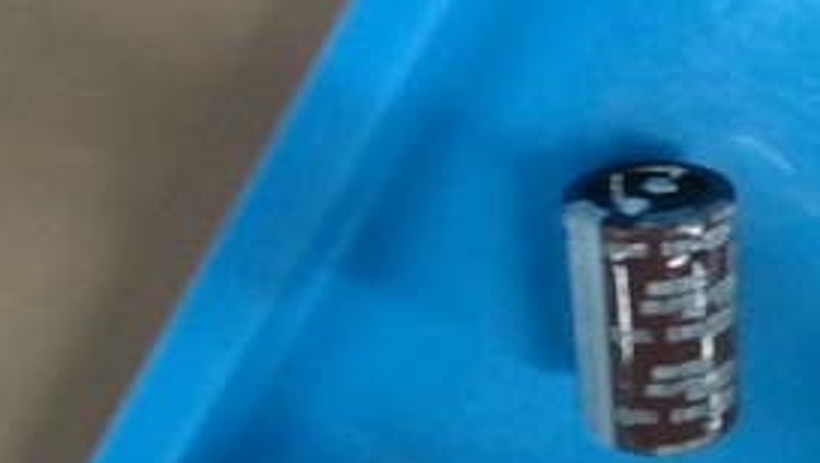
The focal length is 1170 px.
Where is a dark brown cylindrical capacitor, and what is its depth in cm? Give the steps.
Position in the image: (647, 226)
Opposite edges: (649, 163), (653, 452)
Size in pixels = √((653 − 649)² + (452 − 163)²) = 289 px
Actual size ≈ 5.1 cm
Depth = focal length × actual size / size in pixels = 1170 × 5.1 / 289 = 20.6 cm
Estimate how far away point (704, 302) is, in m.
0.196
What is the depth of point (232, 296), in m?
0.193
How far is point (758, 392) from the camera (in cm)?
23.4
